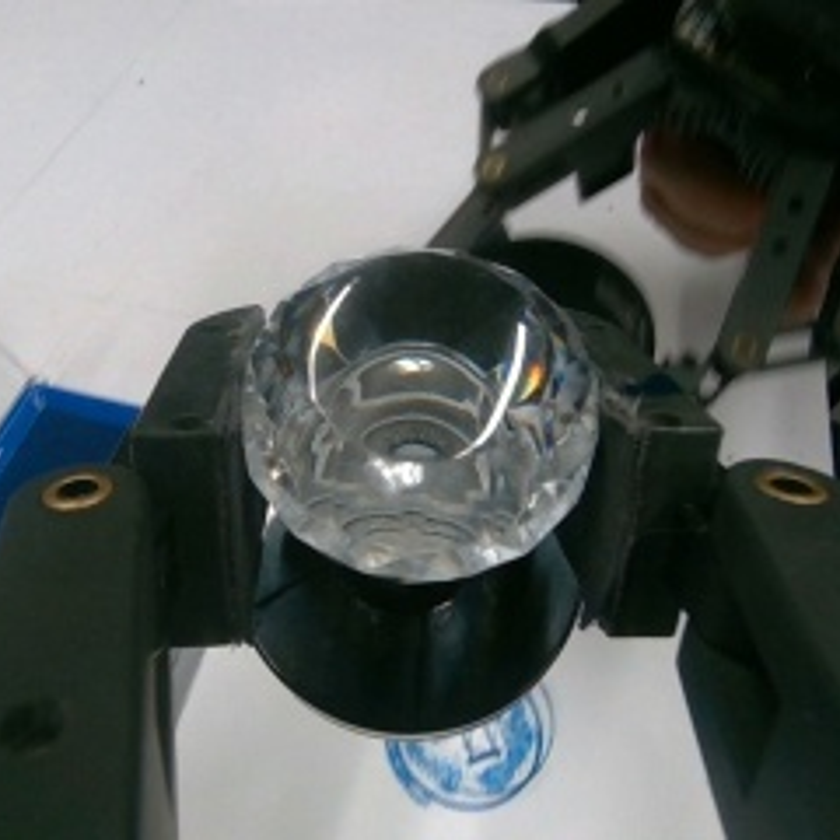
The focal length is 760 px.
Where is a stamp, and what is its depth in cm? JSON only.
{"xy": [463, 771], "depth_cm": 19.9}
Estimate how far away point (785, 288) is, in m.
0.162
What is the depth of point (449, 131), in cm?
36.4
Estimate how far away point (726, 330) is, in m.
0.166
